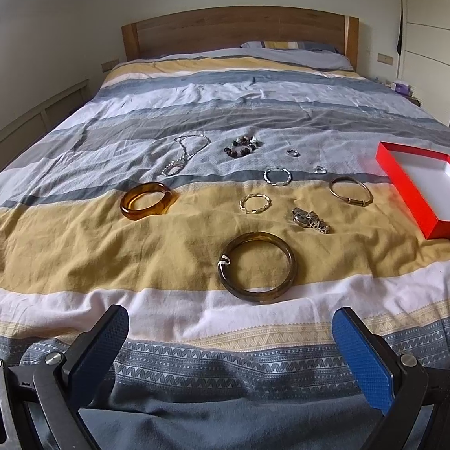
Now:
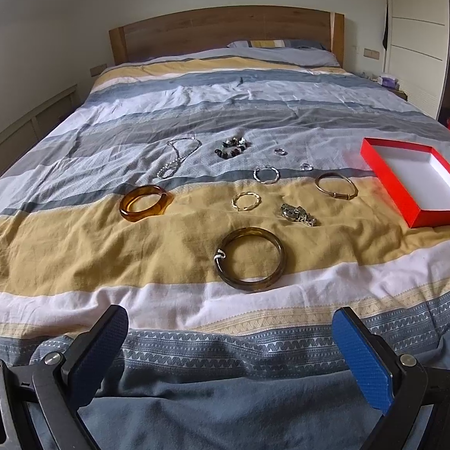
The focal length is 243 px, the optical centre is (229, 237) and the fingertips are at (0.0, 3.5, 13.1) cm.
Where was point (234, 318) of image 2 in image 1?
[237, 332]
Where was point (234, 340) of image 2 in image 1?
[234, 358]
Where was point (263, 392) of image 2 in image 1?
[263, 420]
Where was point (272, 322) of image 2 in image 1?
[278, 340]
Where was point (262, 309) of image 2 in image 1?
[268, 324]
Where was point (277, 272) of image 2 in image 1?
[286, 283]
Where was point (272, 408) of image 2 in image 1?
[272, 437]
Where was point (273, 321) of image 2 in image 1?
[280, 339]
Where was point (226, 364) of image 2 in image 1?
[225, 383]
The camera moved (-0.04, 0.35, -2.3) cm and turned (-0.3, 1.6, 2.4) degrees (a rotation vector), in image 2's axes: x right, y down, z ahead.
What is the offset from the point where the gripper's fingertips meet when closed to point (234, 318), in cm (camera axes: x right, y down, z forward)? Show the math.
Match in image 1: (237, 332)
Lens distortion: too large to triangulate
Estimated depth: about 21.4 cm
Right of the camera: about 0.4 cm
Down from the camera: about 7.4 cm
Offset = (right, down, depth) - fingertips = (0.4, 7.4, 21.4) - (0.0, 3.5, 13.1) = (0.4, 3.9, 8.3) cm
Would the fingertips close on that exact spot? no
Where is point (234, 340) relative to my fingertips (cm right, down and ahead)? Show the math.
Match in image 1: (234, 358)
Lens distortion: too large to triangulate
Estimated depth: about 19.1 cm
Right of the camera: about 0.3 cm
Down from the camera: about 8.6 cm
Offset = (right, down, depth) - fingertips = (0.3, 8.6, 19.1) - (0.0, 3.5, 13.1) = (0.3, 5.1, 6.0) cm
Would the fingertips close on that exact spot? no
